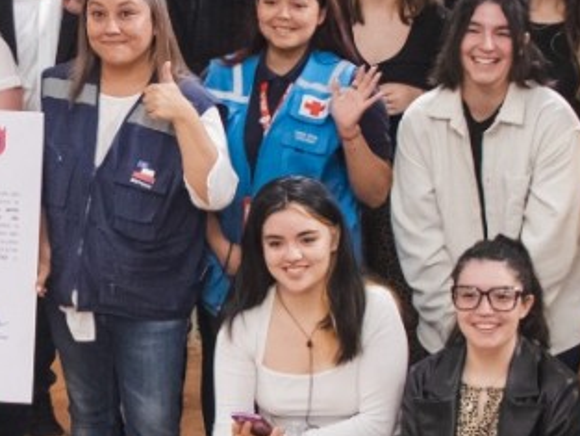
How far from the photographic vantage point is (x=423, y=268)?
409 cm

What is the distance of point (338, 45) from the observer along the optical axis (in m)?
4.17

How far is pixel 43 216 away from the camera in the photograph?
416cm

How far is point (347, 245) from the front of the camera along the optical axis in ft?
12.9

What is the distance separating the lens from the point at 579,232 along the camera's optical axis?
4036 millimetres

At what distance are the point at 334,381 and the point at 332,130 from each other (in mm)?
533

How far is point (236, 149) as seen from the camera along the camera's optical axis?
4.16 meters

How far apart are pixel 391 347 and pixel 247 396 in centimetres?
30

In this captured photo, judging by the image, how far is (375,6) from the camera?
4.35 m

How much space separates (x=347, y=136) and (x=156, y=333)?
56 cm

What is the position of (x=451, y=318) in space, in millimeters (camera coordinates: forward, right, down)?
(4104, 318, 203)

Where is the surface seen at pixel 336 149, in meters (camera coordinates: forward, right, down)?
(4.16, 0.09, -0.14)

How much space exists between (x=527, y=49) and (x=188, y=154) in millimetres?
702

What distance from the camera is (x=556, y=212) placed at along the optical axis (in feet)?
13.1

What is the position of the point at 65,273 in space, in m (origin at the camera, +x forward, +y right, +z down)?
(4.09, -0.47, 0.12)

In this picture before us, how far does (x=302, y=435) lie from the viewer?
4.01 metres
